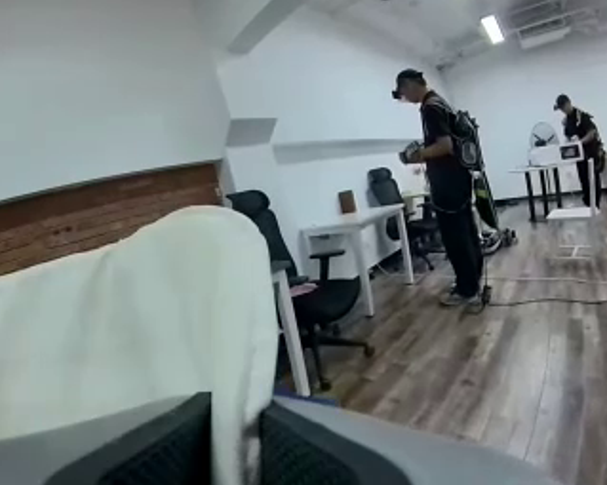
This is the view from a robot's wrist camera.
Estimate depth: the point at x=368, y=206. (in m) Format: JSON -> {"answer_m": 3.389}
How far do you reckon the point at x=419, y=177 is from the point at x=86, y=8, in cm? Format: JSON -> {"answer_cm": 451.4}
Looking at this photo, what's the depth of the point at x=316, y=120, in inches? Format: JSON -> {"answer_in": 106.5}
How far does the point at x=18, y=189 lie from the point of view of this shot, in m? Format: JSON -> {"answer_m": 1.007}
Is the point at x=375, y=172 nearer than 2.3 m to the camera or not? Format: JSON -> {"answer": false}
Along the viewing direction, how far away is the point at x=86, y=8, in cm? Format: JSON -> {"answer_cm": 124.6}
